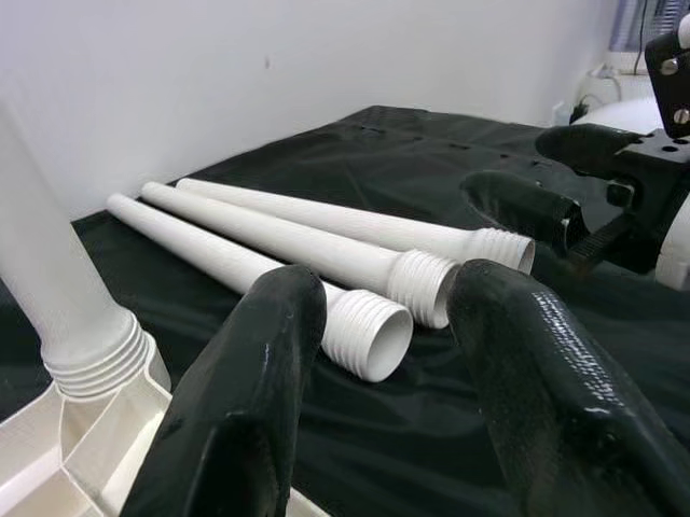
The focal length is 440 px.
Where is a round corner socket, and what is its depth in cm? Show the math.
Pixel: (368, 334)
Edge pixels: (347, 370), (383, 298)
Span in pixels = √((383 - 347)² + (370 - 298)²) = 80 px
Physical span ≈ 4.9 cm
Distance from the camera = focal length × physical span / span in pixels = 440 × 4.9 / 80 = 26.9 cm
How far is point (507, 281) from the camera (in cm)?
8.0
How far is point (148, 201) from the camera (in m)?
0.544
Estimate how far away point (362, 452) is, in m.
0.230
